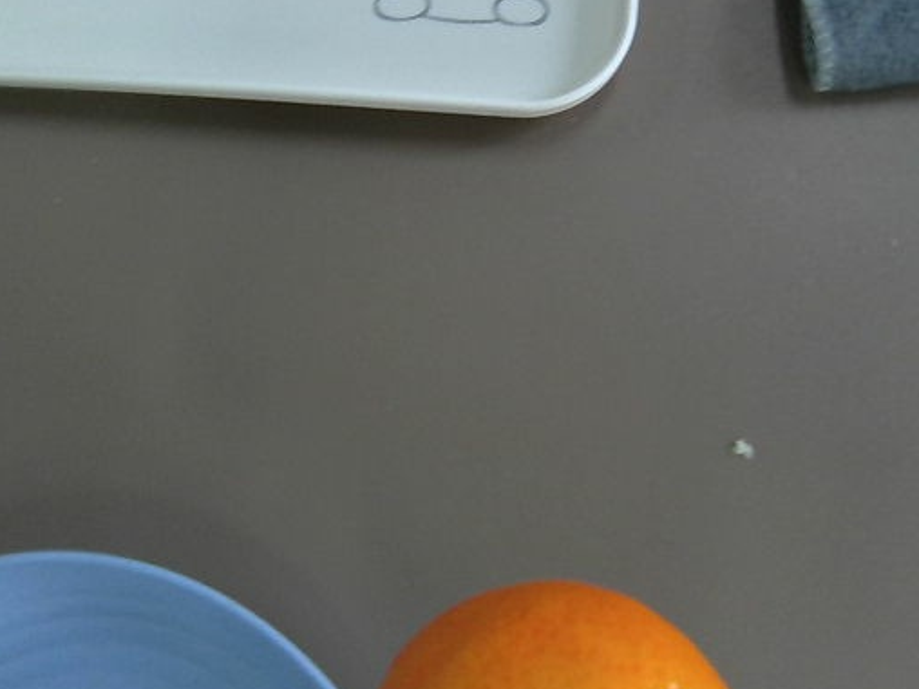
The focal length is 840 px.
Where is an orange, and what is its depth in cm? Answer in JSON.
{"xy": [556, 662], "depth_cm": 13.3}
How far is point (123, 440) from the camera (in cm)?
27.4
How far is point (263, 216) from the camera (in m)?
0.282
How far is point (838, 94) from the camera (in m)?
0.266
